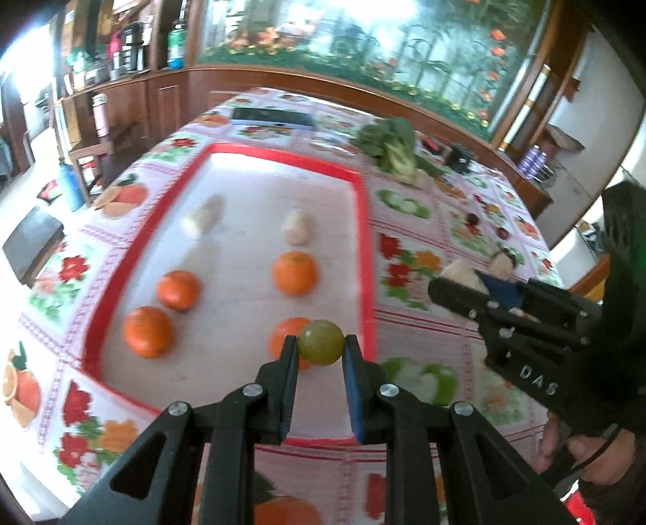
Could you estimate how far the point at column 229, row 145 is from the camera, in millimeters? About 271 millimeters.
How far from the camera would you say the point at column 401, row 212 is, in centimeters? About 31.7 centimeters.
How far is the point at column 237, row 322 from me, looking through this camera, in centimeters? About 18.0 centimeters.
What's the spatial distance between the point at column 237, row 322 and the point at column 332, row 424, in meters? About 0.103 meters.
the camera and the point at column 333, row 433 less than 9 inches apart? Yes.
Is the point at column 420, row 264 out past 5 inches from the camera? Yes.
